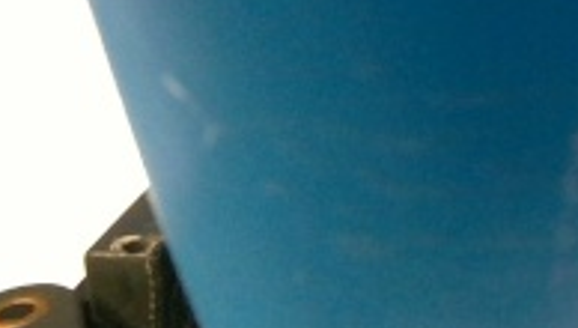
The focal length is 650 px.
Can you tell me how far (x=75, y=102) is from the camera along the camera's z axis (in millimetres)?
237

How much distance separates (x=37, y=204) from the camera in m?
0.205

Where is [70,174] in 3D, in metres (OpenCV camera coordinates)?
(-0.064, 0.003, 0.211)

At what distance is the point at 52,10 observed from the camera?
28.6 centimetres

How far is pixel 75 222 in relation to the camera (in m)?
0.197

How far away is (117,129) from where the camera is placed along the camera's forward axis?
0.224m

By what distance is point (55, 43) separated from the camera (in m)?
0.267

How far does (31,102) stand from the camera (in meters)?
0.241

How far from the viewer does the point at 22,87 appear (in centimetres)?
24.9

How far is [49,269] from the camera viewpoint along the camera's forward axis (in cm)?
18.6
